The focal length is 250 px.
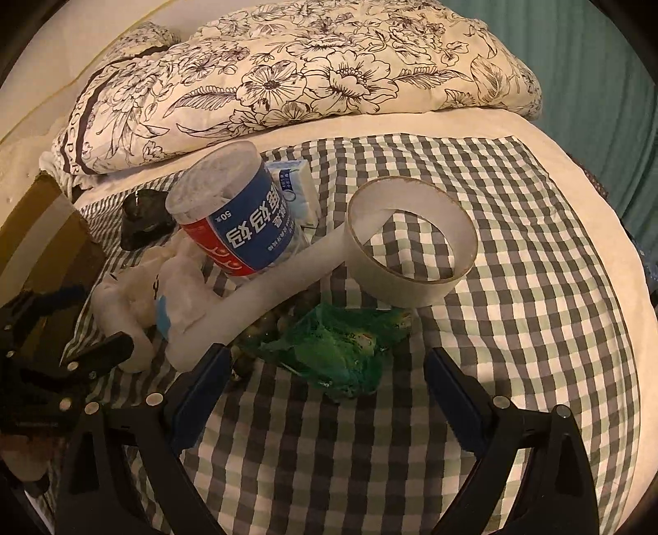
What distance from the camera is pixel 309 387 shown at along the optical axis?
13.0 centimetres

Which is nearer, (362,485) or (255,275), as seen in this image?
(362,485)

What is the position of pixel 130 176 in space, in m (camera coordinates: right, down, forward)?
(-0.428, -0.217, 0.393)

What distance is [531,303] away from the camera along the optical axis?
0.127 metres

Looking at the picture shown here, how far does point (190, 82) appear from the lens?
27.1cm

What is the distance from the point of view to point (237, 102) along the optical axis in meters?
0.290

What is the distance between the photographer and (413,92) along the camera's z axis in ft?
0.951

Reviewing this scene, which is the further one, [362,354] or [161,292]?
[161,292]

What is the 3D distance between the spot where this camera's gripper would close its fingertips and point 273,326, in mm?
35

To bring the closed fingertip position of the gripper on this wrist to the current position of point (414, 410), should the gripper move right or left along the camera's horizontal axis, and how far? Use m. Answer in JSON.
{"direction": "right", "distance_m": 0.042}

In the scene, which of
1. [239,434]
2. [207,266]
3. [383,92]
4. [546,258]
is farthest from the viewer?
[383,92]

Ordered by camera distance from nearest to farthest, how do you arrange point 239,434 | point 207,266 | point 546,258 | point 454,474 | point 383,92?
1. point 454,474
2. point 239,434
3. point 546,258
4. point 207,266
5. point 383,92

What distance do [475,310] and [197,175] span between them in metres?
0.183

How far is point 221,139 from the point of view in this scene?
1.108ft

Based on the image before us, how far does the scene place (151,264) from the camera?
169 mm

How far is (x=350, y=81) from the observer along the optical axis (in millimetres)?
281

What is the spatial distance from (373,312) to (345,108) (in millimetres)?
323

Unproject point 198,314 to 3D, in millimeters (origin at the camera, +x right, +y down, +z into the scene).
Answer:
(-72, 21, 126)

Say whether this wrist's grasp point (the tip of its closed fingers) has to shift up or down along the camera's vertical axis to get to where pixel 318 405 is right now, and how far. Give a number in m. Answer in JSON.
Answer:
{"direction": "down", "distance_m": 0.032}

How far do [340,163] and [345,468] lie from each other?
23.9 cm

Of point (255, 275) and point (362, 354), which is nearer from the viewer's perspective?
point (362, 354)

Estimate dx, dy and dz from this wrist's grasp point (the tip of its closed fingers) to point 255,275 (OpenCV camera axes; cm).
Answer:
(-4.5, -3.7, 2.0)

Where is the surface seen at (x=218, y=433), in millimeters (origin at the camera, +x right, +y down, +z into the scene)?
(-63, 89, 114)

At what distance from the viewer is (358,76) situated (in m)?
0.276

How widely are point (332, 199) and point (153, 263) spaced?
0.159m

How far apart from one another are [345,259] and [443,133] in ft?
0.791

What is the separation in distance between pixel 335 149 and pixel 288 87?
0.510 ft
